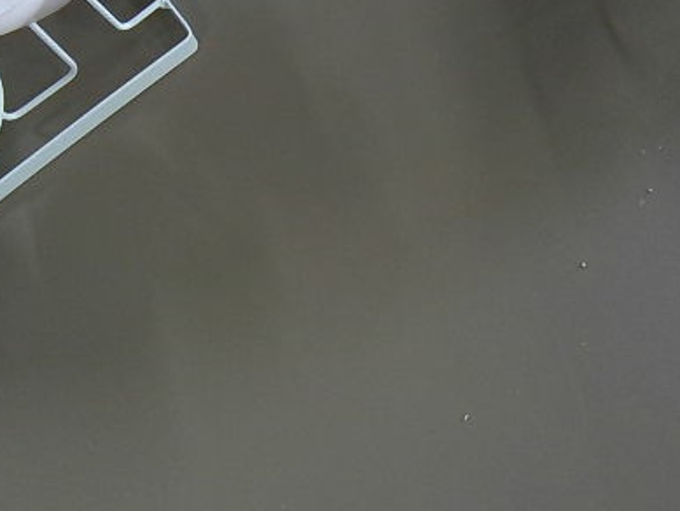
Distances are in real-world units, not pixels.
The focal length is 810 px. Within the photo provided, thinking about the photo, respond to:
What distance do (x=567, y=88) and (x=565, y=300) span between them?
0.105 m

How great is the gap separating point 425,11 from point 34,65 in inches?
8.04

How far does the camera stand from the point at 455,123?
40.4 centimetres

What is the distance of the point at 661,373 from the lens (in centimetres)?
37.4

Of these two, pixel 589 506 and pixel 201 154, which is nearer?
pixel 589 506

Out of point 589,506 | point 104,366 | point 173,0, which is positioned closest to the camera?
point 589,506

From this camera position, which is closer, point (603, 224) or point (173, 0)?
point (603, 224)

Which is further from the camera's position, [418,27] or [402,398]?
[418,27]

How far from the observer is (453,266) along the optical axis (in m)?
0.392

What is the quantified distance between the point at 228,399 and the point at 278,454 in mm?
35

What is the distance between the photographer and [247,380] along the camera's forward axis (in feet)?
1.276

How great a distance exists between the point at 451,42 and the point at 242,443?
0.732ft

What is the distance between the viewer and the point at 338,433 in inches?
15.03

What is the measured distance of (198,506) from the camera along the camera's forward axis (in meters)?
0.380

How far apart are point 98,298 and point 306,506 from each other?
0.143 metres

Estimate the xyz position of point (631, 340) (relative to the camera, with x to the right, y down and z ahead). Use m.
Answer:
(0.136, 0.039, 0.378)

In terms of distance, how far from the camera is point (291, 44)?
41.7 cm

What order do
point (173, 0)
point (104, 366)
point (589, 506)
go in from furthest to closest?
1. point (173, 0)
2. point (104, 366)
3. point (589, 506)

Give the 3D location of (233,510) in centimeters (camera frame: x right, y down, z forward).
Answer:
(-5.0, 11.9, 37.9)

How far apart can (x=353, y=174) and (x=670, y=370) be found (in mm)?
175

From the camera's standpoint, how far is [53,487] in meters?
0.386

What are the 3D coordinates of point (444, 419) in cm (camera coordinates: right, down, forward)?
(4.9, 7.6, 37.9)

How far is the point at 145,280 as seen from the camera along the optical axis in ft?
1.315
